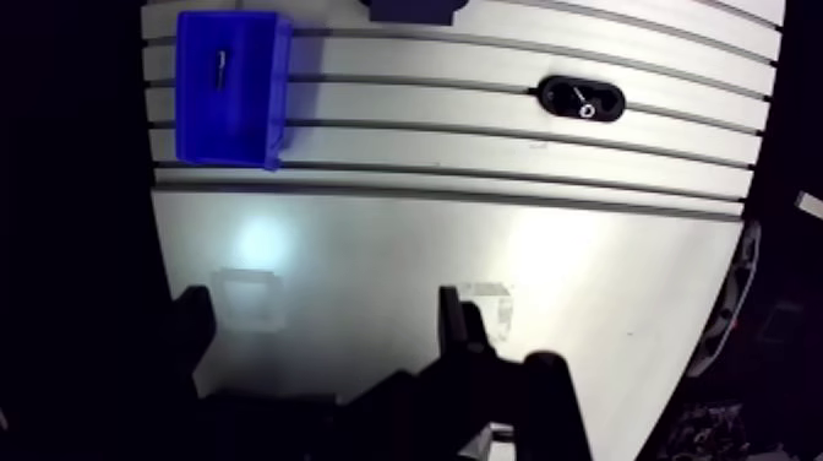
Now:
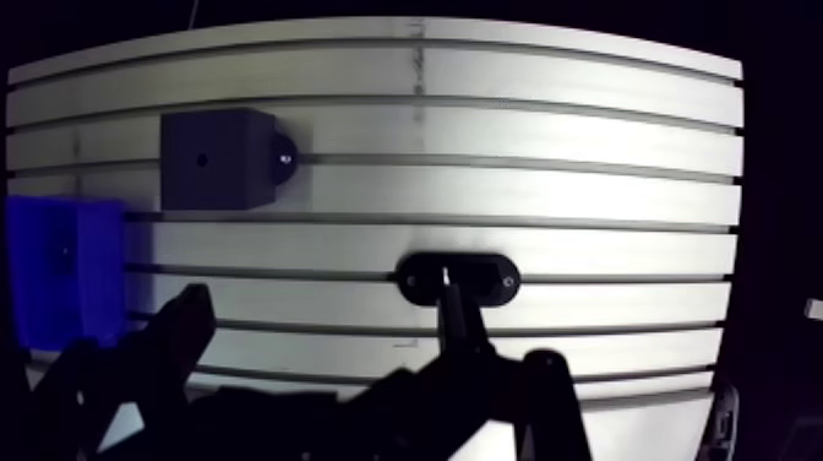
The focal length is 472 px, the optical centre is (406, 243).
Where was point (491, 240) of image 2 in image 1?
[607, 73]
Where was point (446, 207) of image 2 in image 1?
[577, 44]
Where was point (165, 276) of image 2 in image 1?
[332, 84]
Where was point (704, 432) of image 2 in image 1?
[734, 253]
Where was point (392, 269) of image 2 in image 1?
[535, 85]
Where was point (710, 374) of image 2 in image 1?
[741, 206]
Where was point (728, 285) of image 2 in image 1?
[759, 138]
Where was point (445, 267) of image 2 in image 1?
[575, 88]
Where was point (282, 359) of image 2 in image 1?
[435, 155]
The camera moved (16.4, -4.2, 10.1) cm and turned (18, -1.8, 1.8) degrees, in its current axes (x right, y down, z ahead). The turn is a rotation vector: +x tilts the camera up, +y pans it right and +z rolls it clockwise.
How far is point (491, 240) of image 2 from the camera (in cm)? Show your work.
Match in image 1: (607, 73)
Lens distortion: too large to triangulate
Depth by eye ~ 39.7 cm
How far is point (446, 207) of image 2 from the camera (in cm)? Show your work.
Match in image 1: (577, 44)
Lens distortion: too large to triangulate
Depth by eye ~ 39.2 cm
